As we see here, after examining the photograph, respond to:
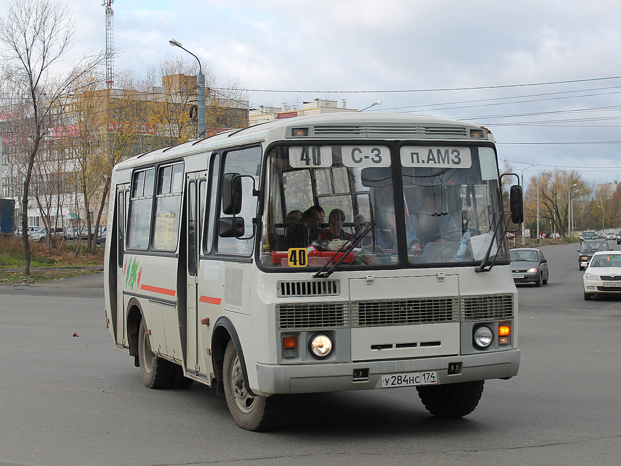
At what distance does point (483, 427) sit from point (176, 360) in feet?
11.3

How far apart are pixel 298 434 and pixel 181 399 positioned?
253 centimetres

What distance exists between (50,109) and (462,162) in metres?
32.9

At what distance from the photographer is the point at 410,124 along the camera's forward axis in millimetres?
7049

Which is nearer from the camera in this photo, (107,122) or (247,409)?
(247,409)

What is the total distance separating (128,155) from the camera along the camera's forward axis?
48.6 metres

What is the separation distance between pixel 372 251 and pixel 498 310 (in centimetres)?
129

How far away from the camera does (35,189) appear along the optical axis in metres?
48.4

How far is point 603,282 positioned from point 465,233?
62.4 ft

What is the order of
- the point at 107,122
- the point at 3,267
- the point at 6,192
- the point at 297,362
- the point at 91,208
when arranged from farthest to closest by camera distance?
the point at 91,208 → the point at 6,192 → the point at 107,122 → the point at 3,267 → the point at 297,362

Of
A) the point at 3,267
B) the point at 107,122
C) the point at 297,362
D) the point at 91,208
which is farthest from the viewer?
the point at 91,208

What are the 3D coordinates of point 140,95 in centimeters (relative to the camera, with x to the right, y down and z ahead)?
(-1051, -847, 4843)

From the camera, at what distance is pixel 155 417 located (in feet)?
26.5

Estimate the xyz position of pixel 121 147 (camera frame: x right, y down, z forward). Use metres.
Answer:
(-11.52, -5.21, 47.86)

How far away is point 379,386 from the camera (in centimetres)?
660

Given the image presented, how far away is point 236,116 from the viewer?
174 ft

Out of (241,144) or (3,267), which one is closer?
(241,144)

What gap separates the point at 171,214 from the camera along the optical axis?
904cm

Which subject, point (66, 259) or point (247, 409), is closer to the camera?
point (247, 409)

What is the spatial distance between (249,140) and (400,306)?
2023 mm

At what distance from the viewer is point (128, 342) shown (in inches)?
413

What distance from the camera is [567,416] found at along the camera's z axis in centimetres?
774

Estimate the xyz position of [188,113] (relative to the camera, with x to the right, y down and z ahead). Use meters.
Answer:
(-7.32, -7.20, 47.17)
